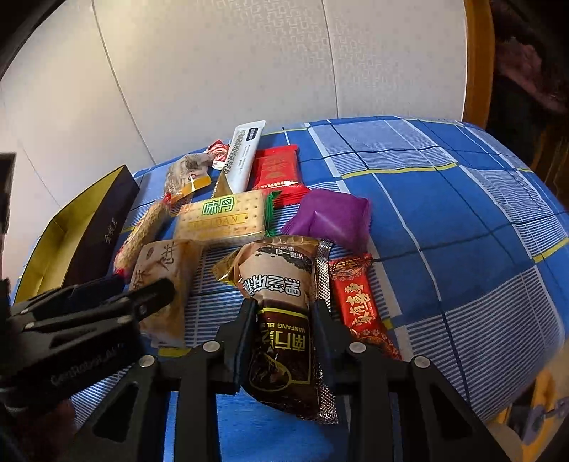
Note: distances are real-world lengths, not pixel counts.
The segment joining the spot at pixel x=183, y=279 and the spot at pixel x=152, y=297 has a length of 1.5 in.
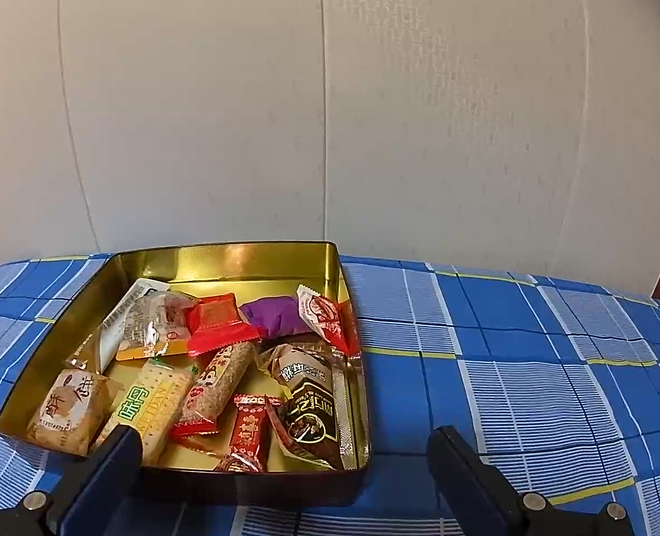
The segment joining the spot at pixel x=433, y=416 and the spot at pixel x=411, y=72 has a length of 15.4 in.
